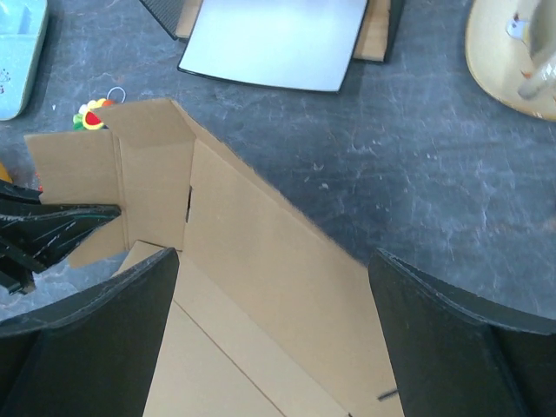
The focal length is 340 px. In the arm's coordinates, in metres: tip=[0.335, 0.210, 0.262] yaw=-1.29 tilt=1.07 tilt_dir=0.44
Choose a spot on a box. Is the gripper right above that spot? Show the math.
Box: at (176, 15)
Spot straight below the gripper: (319, 262)
Gap right in the picture ≈ -0.199 m
Gap up in the picture ≈ 0.339 m
Picture right, in the arm's axes = (cos(yaw), sin(yaw)) = (cos(-1.29), sin(-1.29)) = (0.277, -0.961)
Picture up, in the arm's axes = (-sin(yaw), cos(yaw)) = (0.961, 0.277)
Move = gap right × picture right + gap up × picture up = -0.199 × (0.277, -0.961) + 0.339 × (0.961, 0.277) = (0.271, 0.285) m
New position = tip + move = (0.335, 0.210) + (0.271, 0.285) = (0.606, 0.495) m
Distance to move = √(0.271² + 0.285²) = 0.393 m
Lined up (within 0.02 m)? 0.393 ≥ 0.02, so no
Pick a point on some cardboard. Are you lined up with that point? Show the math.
Cardboard: at (273, 334)
Spot straight below the gripper: (319, 262)
Gap right in the picture ≈ -0.070 m
Gap up in the picture ≈ -0.078 m
Picture right, in the arm's axes = (cos(yaw), sin(yaw)) = (cos(-1.29), sin(-1.29)) = (0.277, -0.961)
Picture up, in the arm's axes = (-sin(yaw), cos(yaw)) = (0.961, 0.277)
Move = gap right × picture right + gap up × picture up = -0.070 × (0.277, -0.961) + (-0.078) × (0.961, 0.277) = (-0.094, 0.046) m
New position = tip + move = (0.335, 0.210) + (-0.094, 0.046) = (0.241, 0.256) m
Distance to move = √((-0.094)² + 0.046²) = 0.105 m
Lined up (within 0.02 m)? 0.105 ≥ 0.02, so no
